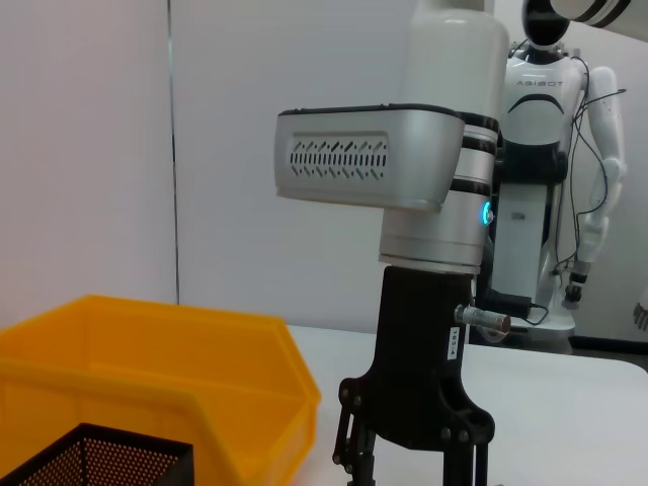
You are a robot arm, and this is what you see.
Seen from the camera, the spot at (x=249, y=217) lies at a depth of 82.3 cm.
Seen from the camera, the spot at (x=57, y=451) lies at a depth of 32.8 cm.
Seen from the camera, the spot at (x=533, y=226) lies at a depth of 243.0 cm.
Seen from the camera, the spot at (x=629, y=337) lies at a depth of 267.5 cm.
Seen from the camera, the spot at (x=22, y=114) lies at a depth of 55.7 cm.
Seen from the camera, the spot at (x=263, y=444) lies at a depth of 50.0 cm.
